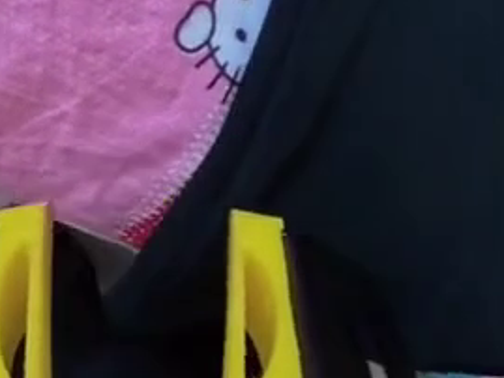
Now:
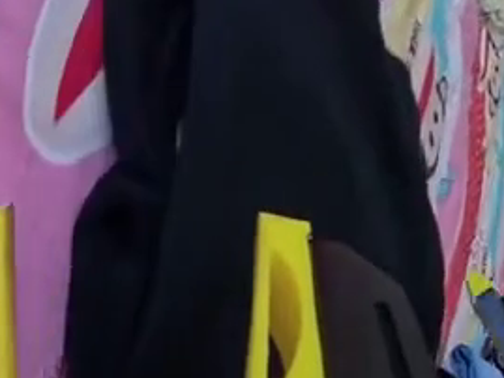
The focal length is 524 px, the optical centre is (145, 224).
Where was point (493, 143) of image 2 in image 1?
out of view
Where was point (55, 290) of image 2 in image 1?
out of view
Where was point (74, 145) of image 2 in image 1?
out of view
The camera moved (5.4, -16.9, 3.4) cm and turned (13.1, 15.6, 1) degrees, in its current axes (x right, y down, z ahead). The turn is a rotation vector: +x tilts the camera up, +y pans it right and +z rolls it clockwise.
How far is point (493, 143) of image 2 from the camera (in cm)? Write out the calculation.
Match in image 1: out of view, so can't triangulate
Depth by eye ≈ 98.3 cm
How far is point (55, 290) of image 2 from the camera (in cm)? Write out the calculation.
Match in image 1: out of view, so can't triangulate
Depth by eye ≈ 23.3 cm
